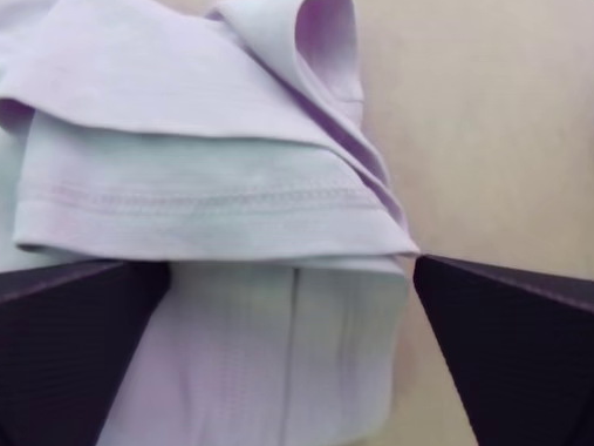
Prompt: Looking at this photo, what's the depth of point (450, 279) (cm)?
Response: 8.8

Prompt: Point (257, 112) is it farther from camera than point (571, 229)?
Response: no

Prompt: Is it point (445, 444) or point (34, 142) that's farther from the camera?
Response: point (445, 444)

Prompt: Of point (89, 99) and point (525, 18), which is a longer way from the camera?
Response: point (525, 18)

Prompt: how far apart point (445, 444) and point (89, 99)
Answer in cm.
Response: 17.2

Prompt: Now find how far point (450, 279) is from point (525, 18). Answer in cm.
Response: 19.0

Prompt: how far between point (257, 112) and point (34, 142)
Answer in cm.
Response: 5.9

